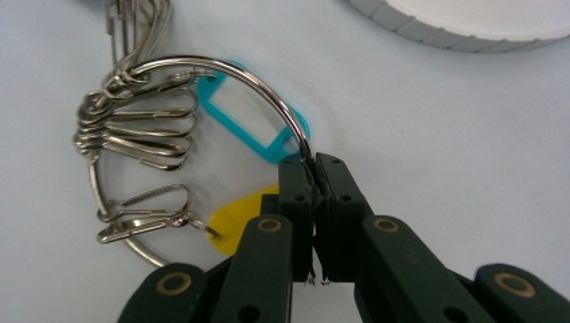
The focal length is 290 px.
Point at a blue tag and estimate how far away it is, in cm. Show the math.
Location: (230, 101)
Endpoints: (234, 134), (262, 98)
Size in the image = √((262 - 234)² + (134 - 98)²) = 46 px
Real size ≈ 1.7 cm
Depth = focal length · real size / size in the image = 290 · 1.7 / 46 = 10.7 cm
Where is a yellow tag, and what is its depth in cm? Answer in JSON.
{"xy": [230, 218], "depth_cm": 11.4}
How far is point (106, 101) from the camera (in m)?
0.099
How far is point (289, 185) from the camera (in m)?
0.080
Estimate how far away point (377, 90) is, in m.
0.109
